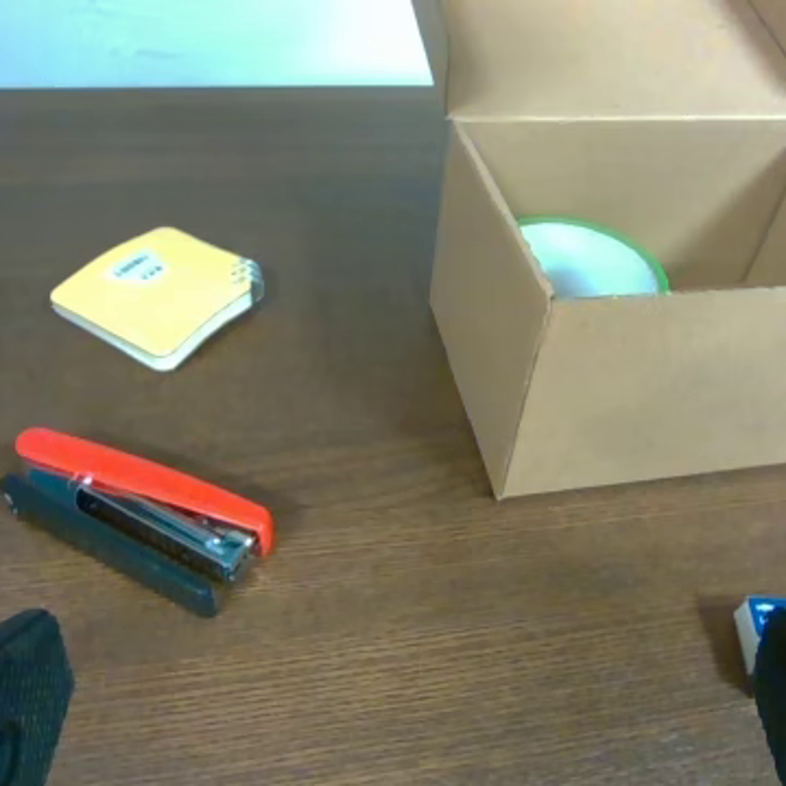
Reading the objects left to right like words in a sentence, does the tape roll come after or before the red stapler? after
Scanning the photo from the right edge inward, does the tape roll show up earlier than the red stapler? yes
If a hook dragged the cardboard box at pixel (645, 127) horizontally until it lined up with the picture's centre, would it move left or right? left
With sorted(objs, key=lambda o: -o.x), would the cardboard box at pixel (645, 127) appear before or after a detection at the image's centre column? before
